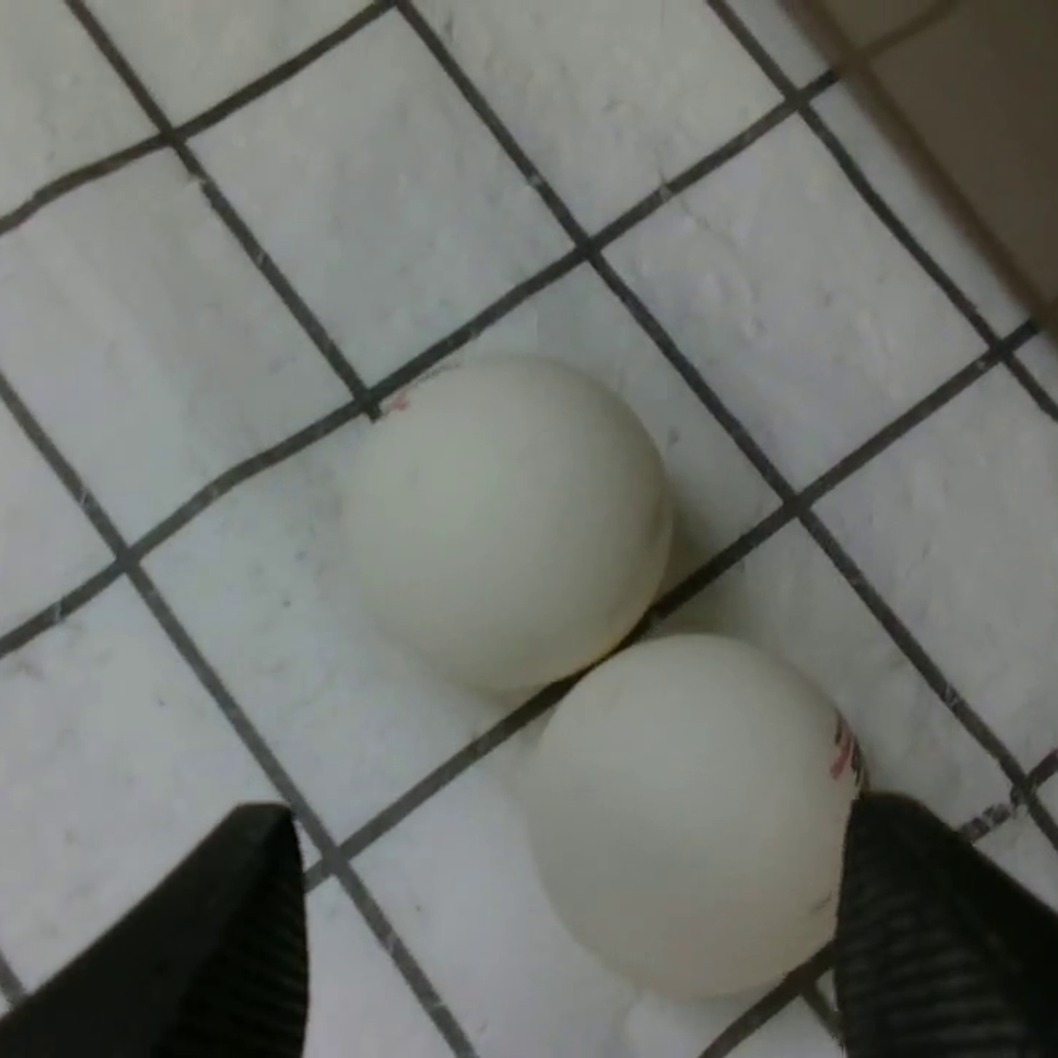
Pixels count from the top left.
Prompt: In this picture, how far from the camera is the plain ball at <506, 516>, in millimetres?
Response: It's roughly 147 millimetres from the lens.

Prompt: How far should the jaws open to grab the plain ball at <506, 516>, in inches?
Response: Something like 1.5 inches.

